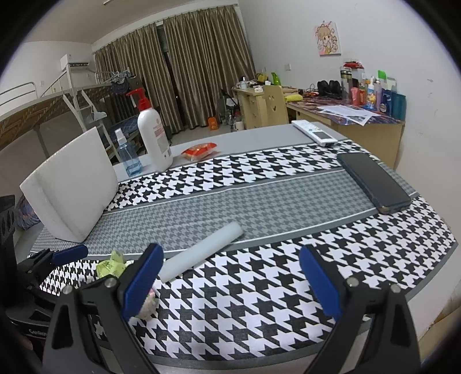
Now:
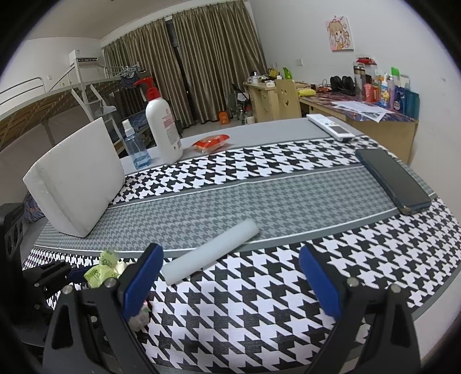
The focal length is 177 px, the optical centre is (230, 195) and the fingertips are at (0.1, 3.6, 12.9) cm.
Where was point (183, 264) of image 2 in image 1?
[175, 263]
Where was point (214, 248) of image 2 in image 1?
[203, 249]
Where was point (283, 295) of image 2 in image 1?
[265, 288]
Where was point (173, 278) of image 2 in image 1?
[166, 277]
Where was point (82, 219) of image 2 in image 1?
[80, 225]
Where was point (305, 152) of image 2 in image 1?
[288, 158]
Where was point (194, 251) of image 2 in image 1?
[184, 252]
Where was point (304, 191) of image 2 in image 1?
[286, 195]
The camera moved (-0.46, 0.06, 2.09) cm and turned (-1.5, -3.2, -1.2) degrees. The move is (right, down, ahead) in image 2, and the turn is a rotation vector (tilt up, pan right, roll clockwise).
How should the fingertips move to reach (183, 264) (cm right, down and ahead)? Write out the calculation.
Same point in image 1: (175, 263)
Lens distortion: small
Corrected for the turn = (175, 263) rotated by (1.5, 3.2, 1.2) degrees = (185, 256)
Shift in y = 256 − 264 = -8 px, too small to triangulate
Depth ≈ 15.5 cm
Right of the camera ≈ -4.5 cm
Down from the camera ≈ 6.5 cm
From the fingertips = (right, down, depth) − fingertips = (-4.5, 6.5, 15.5) − (0.1, 3.6, 12.9) = (-4.6, 2.9, 2.6) cm
If I closed now, would that point be between the fingertips? no
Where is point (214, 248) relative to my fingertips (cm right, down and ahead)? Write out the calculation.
Same point in image 1: (203, 249)
Lens distortion: small
Corrected for the turn = (203, 249) rotated by (1.5, 3.2, 1.2) degrees = (212, 243)
Shift in y = 243 − 248 = -5 px, too small to triangulate
Depth ≈ 16.4 cm
Right of the camera = (x − centre x) × depth ÷ focal length = (214 − 230) × 16.4 ÷ 177 = -1.5 cm
Down from the camera = (y − centre y) × depth ÷ focal length = (248 − 195) × 16.4 ÷ 177 = 4.9 cm
From the fingertips = (right, down, depth) − fingertips = (-1.5, 4.9, 16.4) − (0.1, 3.6, 12.9) = (-1.6, 1.3, 3.5) cm
If I closed now, would that point be between the fingertips? no
